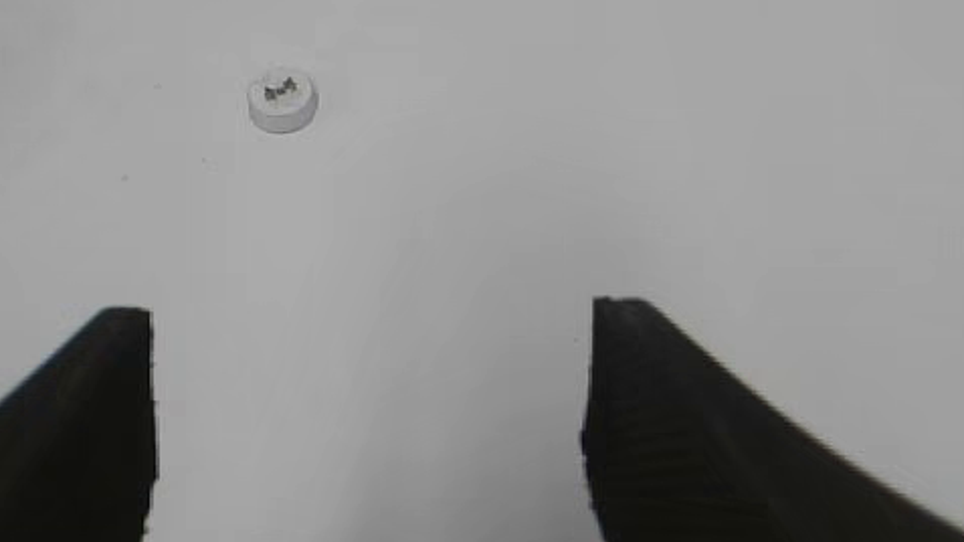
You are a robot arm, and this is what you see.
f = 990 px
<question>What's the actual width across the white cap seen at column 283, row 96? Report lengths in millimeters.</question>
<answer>approximately 29 mm</answer>
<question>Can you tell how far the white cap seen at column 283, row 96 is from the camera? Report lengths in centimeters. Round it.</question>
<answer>approximately 42 cm</answer>
